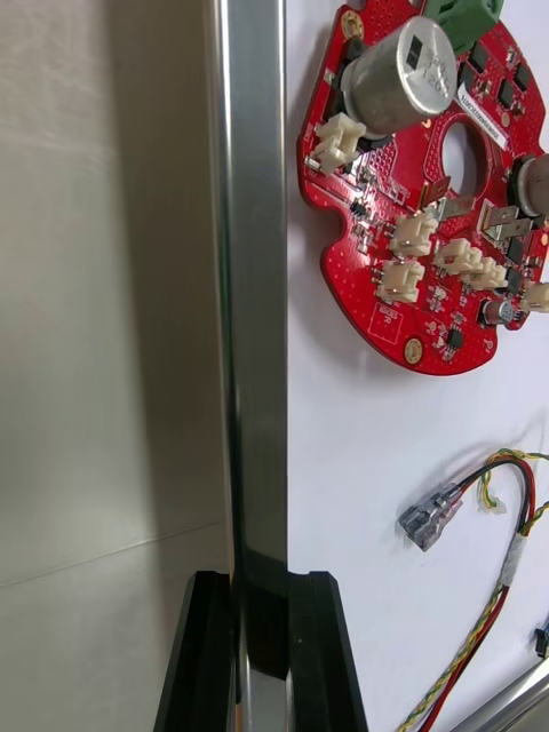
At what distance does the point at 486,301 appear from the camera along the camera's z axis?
0.467 ft

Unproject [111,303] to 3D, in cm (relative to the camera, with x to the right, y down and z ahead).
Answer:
(-3.3, -1.3, 9.8)

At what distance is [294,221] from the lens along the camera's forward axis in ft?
0.37

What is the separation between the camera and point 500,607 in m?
0.22

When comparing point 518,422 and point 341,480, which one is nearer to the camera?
point 341,480

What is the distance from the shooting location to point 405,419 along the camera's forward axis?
0.501 feet

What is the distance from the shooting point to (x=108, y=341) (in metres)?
0.10

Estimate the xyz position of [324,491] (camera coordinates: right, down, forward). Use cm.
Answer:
(1.9, 4.0, 14.4)

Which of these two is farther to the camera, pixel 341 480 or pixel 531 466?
pixel 531 466

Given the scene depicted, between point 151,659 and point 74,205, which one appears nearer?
point 74,205

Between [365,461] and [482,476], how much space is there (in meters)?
0.07

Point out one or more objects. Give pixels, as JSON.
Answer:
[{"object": "metal tray", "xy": [254, 285]}]

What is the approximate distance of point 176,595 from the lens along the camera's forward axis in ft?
0.42

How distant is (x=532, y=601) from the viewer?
24.0 centimetres

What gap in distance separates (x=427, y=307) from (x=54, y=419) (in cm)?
10.3

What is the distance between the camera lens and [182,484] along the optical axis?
11.8cm

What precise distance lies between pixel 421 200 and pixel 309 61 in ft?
0.16

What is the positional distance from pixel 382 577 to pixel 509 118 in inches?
6.42
